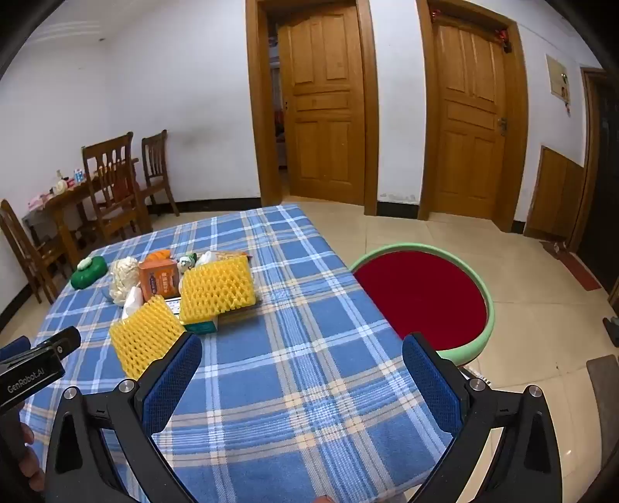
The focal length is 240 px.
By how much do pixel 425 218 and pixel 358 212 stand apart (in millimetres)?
568

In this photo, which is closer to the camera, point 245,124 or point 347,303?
point 347,303

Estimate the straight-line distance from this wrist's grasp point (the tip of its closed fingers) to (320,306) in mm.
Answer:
133

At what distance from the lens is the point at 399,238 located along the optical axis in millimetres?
1536

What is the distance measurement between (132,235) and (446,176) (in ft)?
9.837

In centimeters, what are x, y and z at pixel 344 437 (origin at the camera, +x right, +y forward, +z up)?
(2.9, 13.9, -12.5)

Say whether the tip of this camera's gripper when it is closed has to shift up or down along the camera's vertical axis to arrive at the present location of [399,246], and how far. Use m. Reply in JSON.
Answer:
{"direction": "up", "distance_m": 0.069}

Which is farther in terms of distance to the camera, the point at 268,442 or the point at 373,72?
the point at 373,72

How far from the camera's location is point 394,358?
193mm

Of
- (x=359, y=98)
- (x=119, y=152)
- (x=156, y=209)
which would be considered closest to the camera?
(x=119, y=152)

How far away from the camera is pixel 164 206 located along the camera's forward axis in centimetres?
224.8

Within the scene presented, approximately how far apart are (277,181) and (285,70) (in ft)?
3.670

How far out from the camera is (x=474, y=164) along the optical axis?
157.2 centimetres

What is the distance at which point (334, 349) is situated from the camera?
8.28 inches

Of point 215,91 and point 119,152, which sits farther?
point 215,91

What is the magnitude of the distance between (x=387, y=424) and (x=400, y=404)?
21 millimetres

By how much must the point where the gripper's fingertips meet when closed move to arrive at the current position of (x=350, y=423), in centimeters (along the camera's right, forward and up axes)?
(3.3, 1.9, -8.2)

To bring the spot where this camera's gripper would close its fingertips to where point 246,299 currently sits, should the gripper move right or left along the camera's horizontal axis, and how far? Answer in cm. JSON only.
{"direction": "left", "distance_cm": 5.7}

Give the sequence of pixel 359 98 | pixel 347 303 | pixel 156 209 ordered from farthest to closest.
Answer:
pixel 156 209
pixel 359 98
pixel 347 303

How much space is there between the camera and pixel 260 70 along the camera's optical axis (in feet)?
4.548

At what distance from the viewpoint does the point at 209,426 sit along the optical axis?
14.8cm

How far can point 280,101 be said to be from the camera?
198.1 cm

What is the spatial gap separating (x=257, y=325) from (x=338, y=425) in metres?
0.132

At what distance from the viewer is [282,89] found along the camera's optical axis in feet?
5.861

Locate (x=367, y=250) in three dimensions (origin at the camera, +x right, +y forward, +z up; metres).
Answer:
(0.384, 1.428, 0.089)

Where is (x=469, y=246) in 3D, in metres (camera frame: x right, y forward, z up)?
(1.166, 1.402, 0.128)

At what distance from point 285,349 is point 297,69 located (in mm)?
2302
